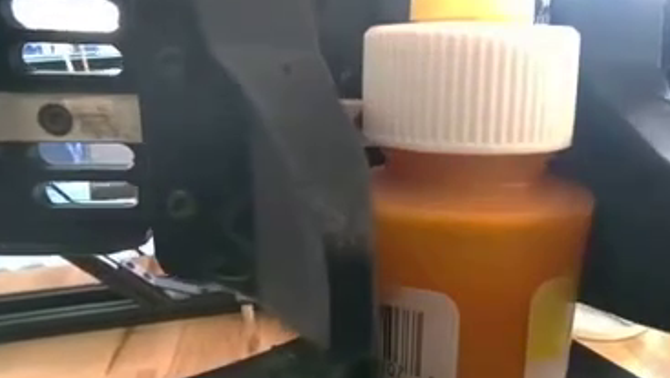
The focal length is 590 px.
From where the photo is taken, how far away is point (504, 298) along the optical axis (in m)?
0.07

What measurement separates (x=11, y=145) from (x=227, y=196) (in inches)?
1.99

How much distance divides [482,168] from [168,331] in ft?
1.82

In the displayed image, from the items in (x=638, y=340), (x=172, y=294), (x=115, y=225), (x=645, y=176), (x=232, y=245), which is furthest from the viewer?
(x=172, y=294)

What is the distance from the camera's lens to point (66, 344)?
56.8 cm

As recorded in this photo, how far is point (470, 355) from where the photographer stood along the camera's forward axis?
0.224ft

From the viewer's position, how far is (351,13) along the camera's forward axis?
0.14 meters

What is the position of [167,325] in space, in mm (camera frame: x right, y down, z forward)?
(-162, 134, 587)

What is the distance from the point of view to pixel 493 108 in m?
0.07

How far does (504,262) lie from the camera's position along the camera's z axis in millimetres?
65

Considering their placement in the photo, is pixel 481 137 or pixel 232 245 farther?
pixel 232 245

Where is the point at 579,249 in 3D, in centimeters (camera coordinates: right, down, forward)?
(3.0, 0.7, 6.9)

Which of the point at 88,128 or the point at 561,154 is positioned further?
the point at 88,128

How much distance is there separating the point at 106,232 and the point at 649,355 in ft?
1.56

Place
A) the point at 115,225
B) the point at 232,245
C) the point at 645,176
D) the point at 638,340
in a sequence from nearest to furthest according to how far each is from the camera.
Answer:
the point at 645,176
the point at 232,245
the point at 115,225
the point at 638,340

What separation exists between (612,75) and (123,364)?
52.6 centimetres

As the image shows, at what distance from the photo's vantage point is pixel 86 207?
0.448ft

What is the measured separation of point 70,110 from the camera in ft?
0.41

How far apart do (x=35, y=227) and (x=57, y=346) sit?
49.2cm

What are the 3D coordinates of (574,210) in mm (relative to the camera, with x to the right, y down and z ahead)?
(28, 3, 67)

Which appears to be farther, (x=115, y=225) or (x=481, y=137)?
(x=115, y=225)

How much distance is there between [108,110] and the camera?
0.12m
